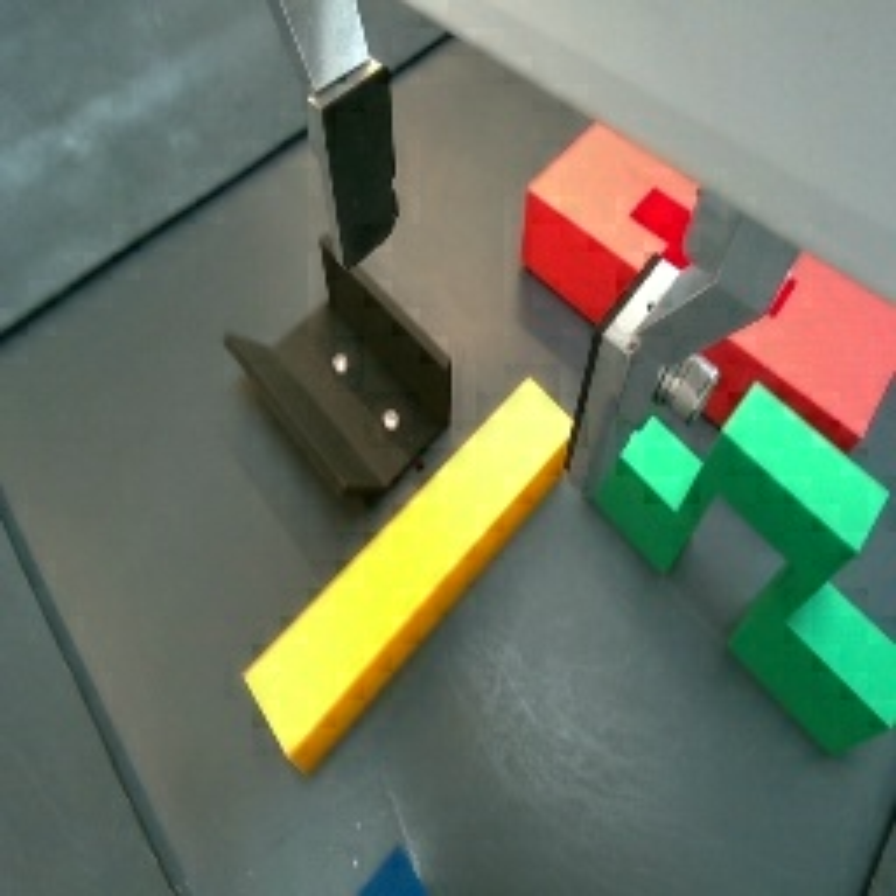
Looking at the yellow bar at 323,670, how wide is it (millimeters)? approximately 51 mm
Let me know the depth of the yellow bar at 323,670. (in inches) approximately 10.1 in
